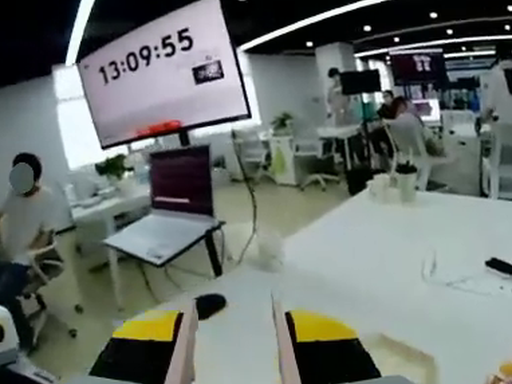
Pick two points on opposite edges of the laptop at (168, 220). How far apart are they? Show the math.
Actual span ≈ 38.0 cm
Endpoints: (147, 260), (208, 148)
Span in pixels = √((208 − 147)² + (260 − 148)²) = 128 px
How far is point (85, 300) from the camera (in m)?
2.005
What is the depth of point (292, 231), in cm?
270.1
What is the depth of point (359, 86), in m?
3.581
